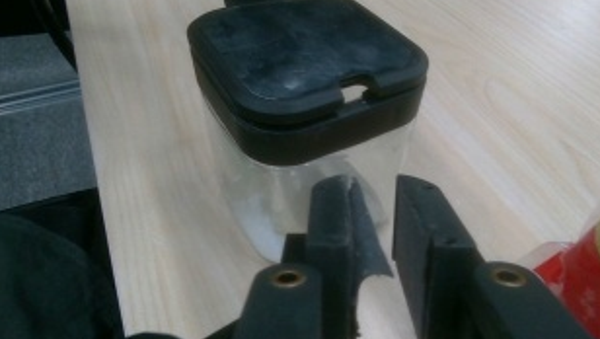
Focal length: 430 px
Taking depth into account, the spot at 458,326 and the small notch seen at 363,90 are 3.5 inches apart.
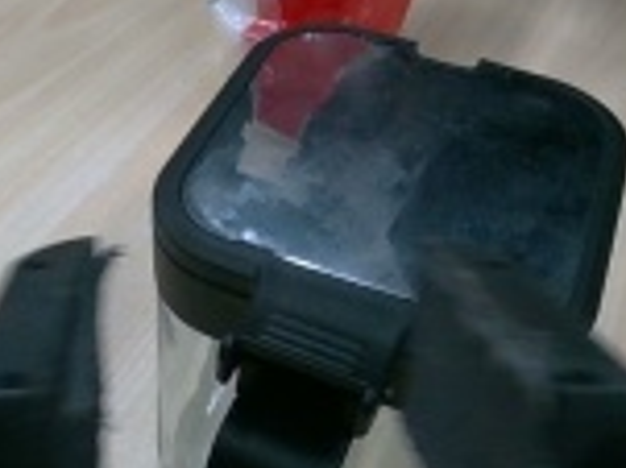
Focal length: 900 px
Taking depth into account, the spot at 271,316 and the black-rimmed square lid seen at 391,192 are 1.5 inches apart.
